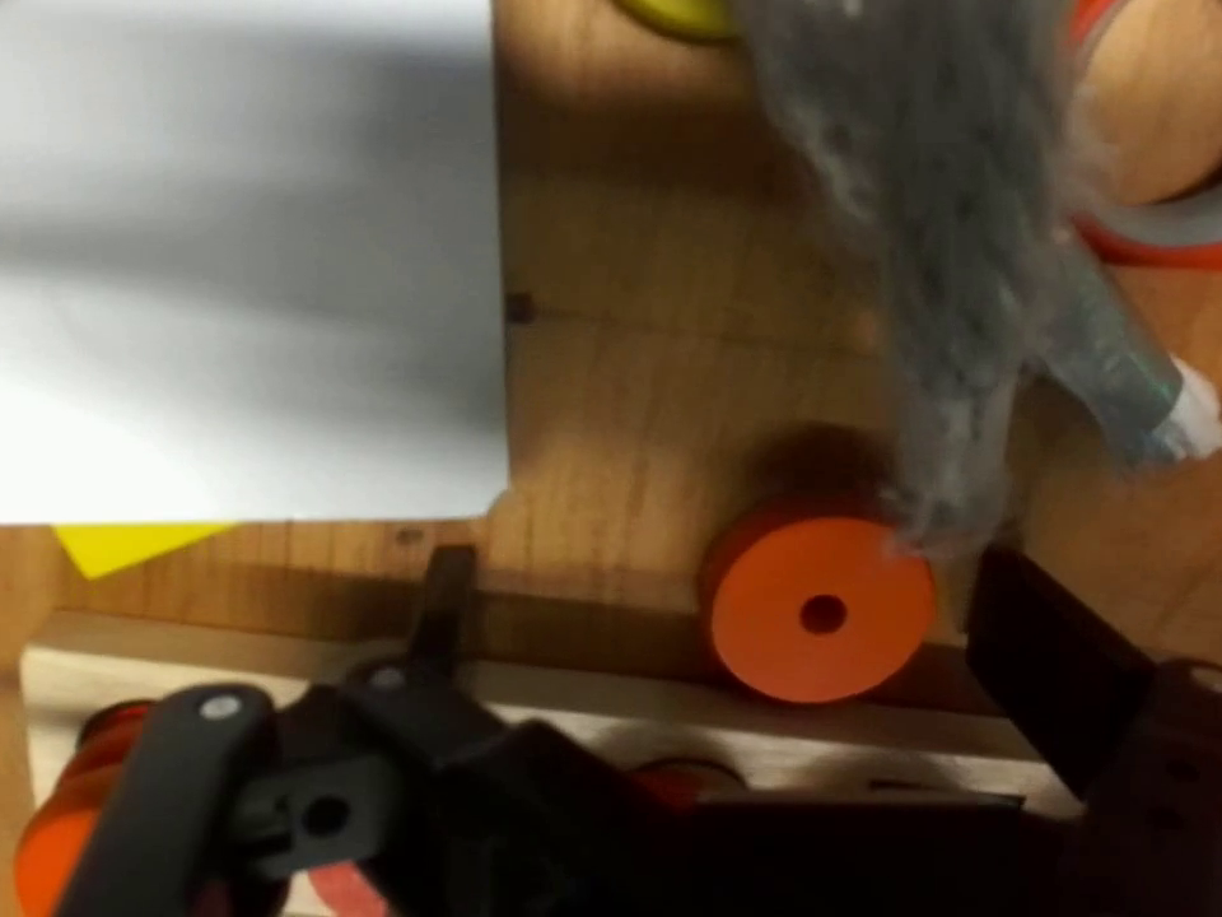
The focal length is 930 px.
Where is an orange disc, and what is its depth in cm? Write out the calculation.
Location: (774, 637)
Endpoints: (700, 587), (929, 629)
Apparent size = √((929 − 700)² + (629 − 587)²) = 233 px
Actual size ≈ 3.6 cm
Depth = focal length × actual size / apparent size = 930 × 3.6 / 233 = 14.4 cm
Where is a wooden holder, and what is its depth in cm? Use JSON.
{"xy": [602, 708], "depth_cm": 15.4}
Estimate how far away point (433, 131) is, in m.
0.104
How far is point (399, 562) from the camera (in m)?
0.153
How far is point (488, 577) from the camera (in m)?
0.155
